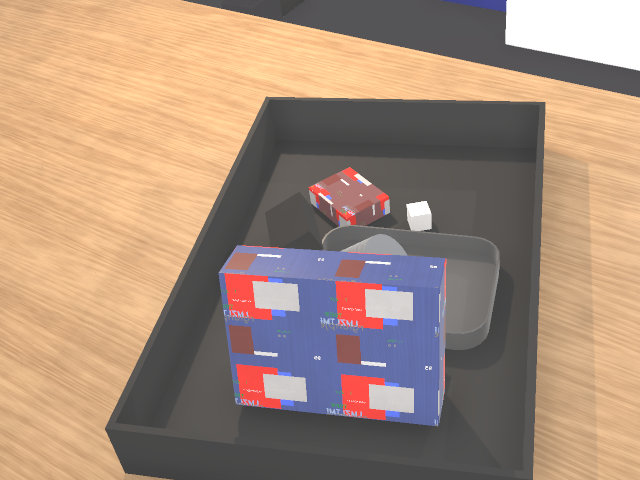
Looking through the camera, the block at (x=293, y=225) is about 104.7 centimetres away.
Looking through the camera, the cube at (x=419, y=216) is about 107.5 centimetres away.
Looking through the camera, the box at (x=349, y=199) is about 110.9 centimetres away.
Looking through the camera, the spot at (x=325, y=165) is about 122.3 centimetres away.
